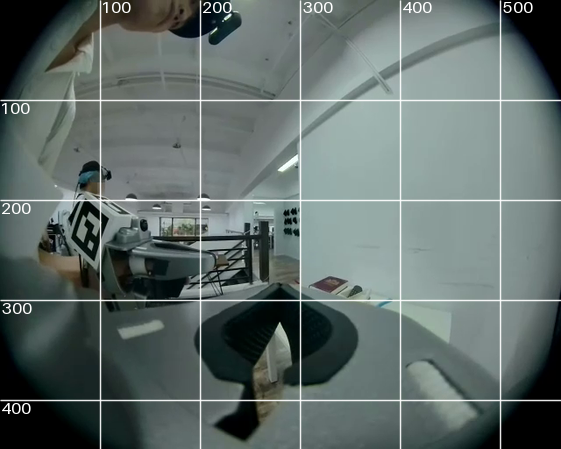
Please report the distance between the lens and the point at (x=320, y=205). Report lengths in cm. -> ~106.7 centimetres
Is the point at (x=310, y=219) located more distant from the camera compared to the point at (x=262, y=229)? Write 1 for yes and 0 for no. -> 0
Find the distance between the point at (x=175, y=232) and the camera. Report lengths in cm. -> ~469.6 centimetres
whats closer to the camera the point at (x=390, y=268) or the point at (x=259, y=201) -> the point at (x=390, y=268)
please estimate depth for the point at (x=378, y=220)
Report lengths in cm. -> ~64.8 centimetres
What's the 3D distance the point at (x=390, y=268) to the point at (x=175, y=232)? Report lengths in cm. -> ~651.0 centimetres
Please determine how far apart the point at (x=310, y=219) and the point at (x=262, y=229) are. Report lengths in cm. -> ~129.8 centimetres
